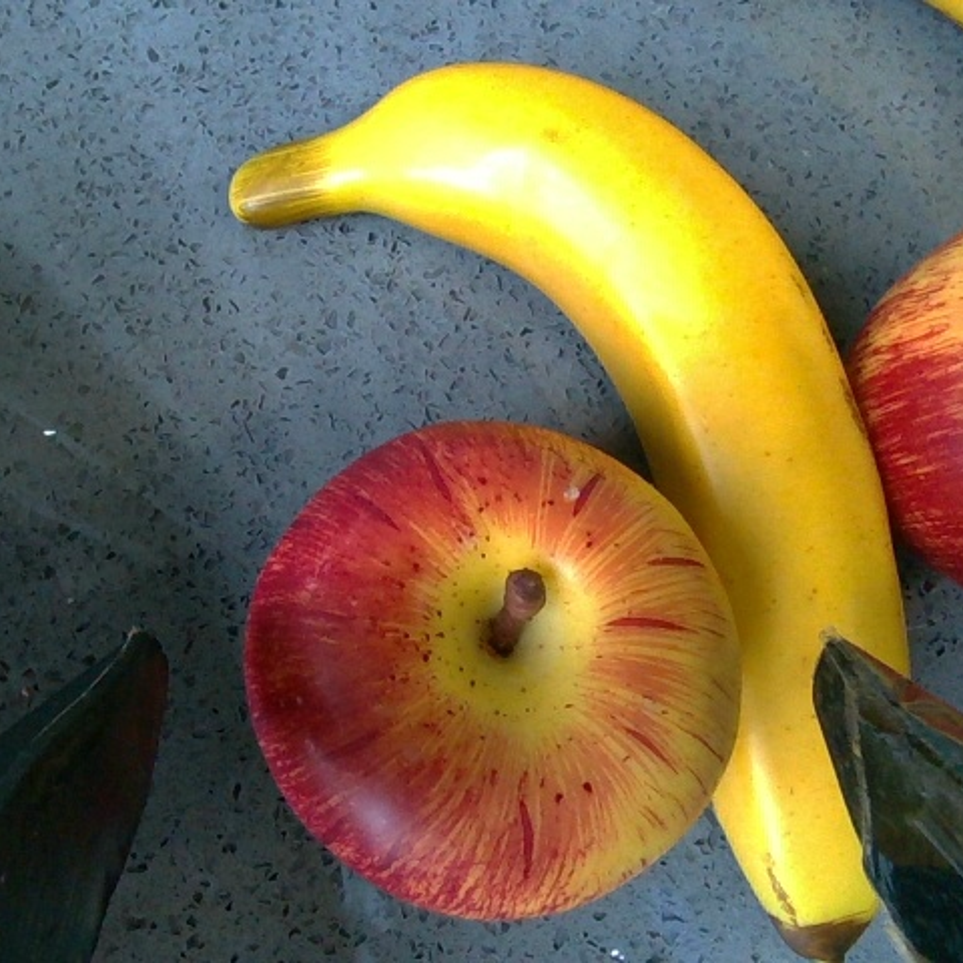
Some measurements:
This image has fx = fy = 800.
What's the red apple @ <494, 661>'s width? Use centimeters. Somewhere near 6.5 cm.
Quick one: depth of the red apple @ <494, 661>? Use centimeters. Somewhere near 10.9 cm.
